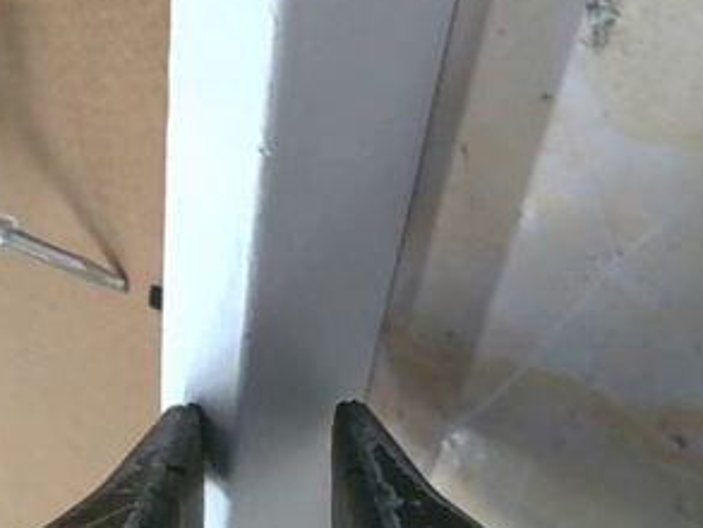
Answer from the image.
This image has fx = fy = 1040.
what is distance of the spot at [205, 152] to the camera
The camera is 11.4 centimeters from the spot at [205, 152].
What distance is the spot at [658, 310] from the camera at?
10.9 centimeters from the camera.
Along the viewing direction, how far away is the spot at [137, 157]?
Its depth is about 18.3 centimeters.
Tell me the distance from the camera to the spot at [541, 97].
It's 11.0 centimeters away.
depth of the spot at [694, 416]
11.1 centimeters from the camera.
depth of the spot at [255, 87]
10.3 centimeters, roughly.
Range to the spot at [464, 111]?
The spot at [464, 111] sits about 11.9 centimeters away.
